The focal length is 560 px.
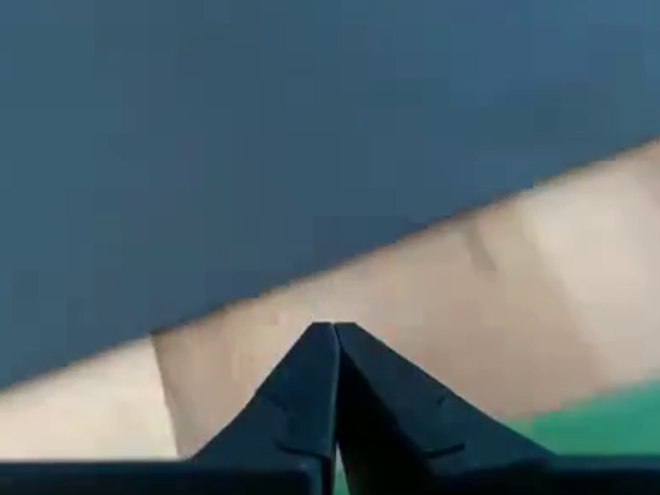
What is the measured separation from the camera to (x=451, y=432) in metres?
0.07

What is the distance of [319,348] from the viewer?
0.301 feet

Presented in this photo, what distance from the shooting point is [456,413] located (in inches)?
2.77

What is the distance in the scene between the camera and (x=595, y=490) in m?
0.04

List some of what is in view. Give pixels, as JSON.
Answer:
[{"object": "bare wood strip", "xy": [458, 292]}]

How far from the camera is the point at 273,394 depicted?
0.07 metres

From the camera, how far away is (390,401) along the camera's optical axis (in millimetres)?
73

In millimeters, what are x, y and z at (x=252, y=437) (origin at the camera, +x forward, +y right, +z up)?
(62, -9, -22)

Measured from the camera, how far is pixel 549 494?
3.7cm

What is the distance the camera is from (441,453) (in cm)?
6.1
